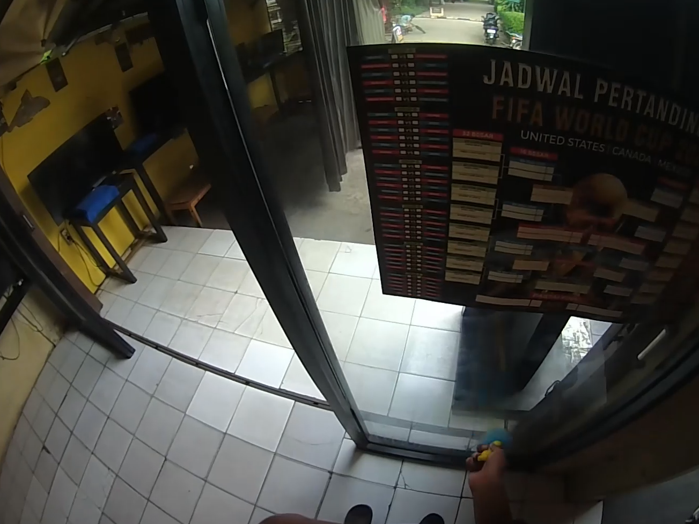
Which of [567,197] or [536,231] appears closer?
[567,197]

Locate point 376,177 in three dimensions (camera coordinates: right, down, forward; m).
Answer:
(0.028, -0.087, 0.333)

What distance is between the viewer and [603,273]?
1.057 feet

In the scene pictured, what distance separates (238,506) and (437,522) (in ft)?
2.997

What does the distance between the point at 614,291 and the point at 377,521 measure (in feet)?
4.497

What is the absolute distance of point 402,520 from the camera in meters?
1.100

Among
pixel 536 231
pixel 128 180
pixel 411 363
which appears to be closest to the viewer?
pixel 536 231

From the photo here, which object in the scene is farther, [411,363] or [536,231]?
[411,363]

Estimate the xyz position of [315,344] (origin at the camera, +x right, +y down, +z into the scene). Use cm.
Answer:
(-7.0, 17.0, 66.2)

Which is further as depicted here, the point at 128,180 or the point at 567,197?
the point at 128,180

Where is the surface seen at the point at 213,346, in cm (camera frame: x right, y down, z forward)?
(-86.5, 53.5, 192.8)

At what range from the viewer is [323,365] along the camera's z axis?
0.722 metres

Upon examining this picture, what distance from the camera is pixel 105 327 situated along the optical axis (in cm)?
189.6

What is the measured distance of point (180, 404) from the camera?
161.8 cm

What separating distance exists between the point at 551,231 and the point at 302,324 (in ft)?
1.464

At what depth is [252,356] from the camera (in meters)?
1.875

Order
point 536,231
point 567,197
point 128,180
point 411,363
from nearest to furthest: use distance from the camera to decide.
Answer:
point 567,197 → point 536,231 → point 411,363 → point 128,180

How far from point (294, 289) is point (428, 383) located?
4.352 ft

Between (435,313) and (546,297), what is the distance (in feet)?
5.361

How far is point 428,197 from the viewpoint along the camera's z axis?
33.4 centimetres

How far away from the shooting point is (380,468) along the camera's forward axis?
1.287m

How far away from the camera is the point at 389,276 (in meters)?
0.446

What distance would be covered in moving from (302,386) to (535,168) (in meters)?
1.691
